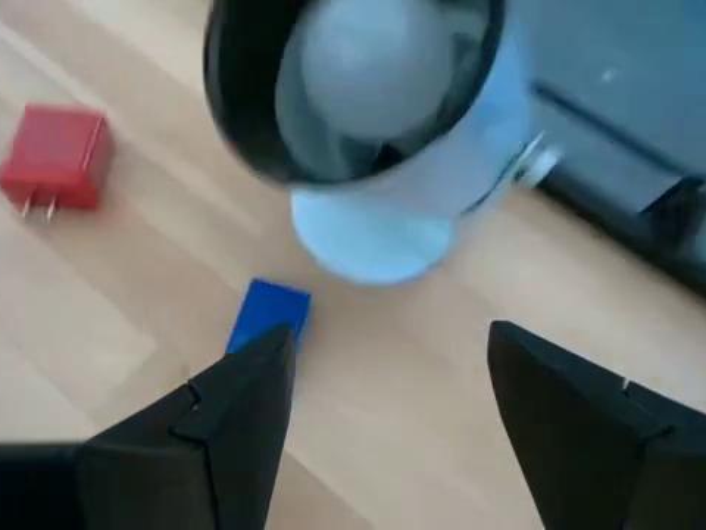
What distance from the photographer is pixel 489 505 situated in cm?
24.4

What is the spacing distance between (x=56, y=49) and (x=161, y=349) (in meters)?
0.24

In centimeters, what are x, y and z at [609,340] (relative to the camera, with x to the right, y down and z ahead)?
(16.0, 4.7, 29.7)

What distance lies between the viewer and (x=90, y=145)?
0.28 metres

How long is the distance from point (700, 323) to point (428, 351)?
190 mm

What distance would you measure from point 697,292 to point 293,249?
0.27 meters

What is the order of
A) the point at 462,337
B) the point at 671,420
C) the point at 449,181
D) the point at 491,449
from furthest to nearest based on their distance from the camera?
the point at 462,337 → the point at 491,449 → the point at 449,181 → the point at 671,420

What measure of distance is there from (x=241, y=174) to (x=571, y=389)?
0.898 feet

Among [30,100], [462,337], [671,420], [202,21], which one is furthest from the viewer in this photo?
[202,21]

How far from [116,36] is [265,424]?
0.37 m

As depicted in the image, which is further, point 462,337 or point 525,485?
point 462,337

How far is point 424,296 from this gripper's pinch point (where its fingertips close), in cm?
18.6

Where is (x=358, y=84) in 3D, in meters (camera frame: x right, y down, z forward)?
(0.002, -0.064, 0.170)

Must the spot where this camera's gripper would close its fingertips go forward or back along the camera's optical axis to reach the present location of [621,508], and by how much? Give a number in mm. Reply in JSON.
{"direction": "back", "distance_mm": 46}

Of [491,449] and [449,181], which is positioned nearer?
[449,181]

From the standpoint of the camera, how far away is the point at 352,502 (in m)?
0.23

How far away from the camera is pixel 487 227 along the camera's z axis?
32.2 cm

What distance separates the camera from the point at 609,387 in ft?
0.24

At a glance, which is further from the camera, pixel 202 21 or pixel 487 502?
pixel 202 21

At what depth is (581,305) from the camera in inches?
12.04

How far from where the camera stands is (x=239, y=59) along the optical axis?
0.18m

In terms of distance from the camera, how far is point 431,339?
0.28 metres

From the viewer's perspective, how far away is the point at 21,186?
0.26 m

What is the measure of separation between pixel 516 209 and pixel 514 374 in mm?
261

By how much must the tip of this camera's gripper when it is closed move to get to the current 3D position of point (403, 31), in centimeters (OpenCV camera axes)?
(0.7, -9.7, 5.2)

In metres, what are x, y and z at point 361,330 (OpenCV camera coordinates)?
(0.005, 0.038, 0.276)

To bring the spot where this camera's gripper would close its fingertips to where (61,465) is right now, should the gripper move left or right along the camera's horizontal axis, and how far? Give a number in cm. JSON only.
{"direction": "left", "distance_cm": 3.2}
